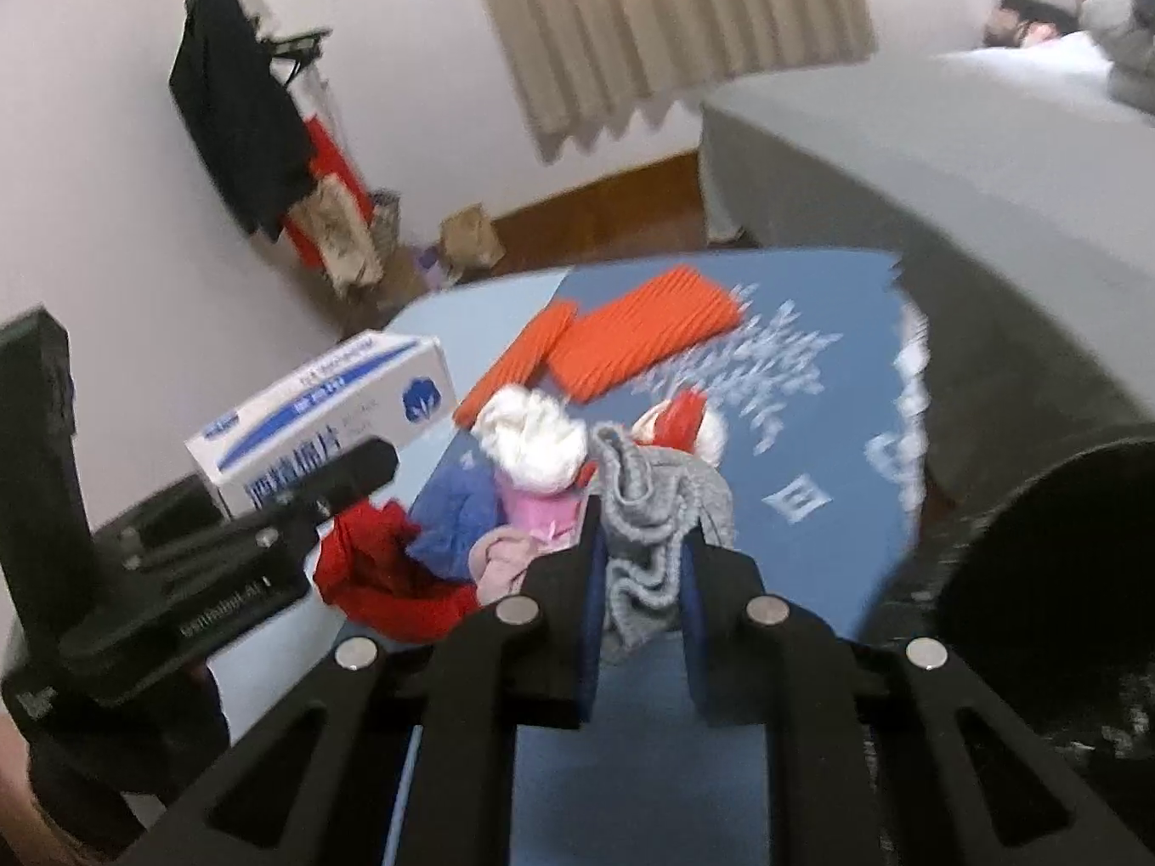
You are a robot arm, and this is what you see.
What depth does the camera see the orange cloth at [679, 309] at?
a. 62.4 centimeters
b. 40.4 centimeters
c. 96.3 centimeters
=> b.
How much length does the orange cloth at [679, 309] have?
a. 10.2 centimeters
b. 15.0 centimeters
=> b.
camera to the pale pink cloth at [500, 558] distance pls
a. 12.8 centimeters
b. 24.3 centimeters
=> b.
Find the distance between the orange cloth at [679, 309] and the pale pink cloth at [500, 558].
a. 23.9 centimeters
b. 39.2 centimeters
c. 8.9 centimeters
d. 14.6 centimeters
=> a.
